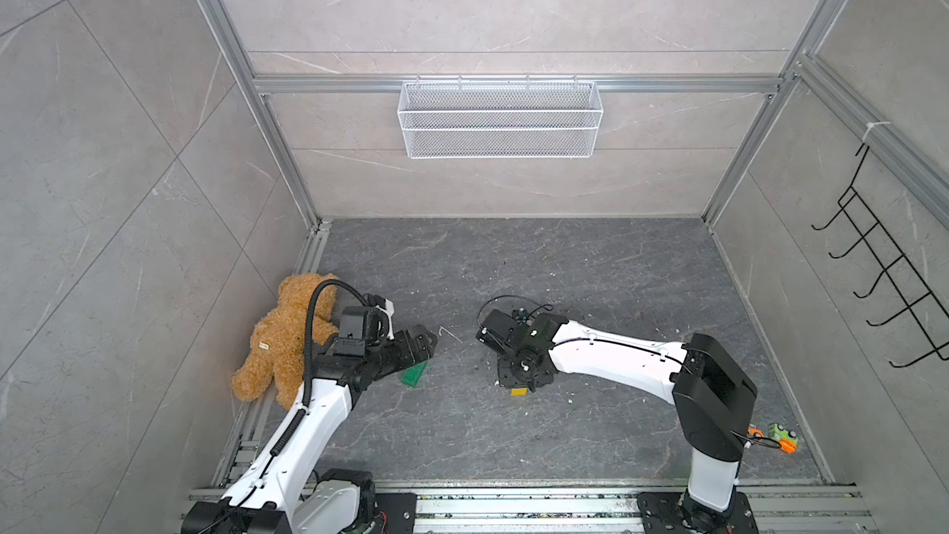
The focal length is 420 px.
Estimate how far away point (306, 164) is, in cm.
112.4
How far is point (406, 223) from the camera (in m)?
1.231
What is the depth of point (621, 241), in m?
1.188
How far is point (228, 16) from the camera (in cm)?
83.9
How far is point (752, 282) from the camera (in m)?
1.111
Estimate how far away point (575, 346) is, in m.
0.576
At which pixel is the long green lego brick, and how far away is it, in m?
(412, 375), 0.906 m
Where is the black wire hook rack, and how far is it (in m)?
(944, 342), 0.594 m
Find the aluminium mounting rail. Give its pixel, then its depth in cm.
(811, 513), 76.6 cm
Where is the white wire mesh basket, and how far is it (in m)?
(433, 126), 0.956 m
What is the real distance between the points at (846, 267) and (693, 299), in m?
0.319
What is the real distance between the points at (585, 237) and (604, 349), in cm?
67.5
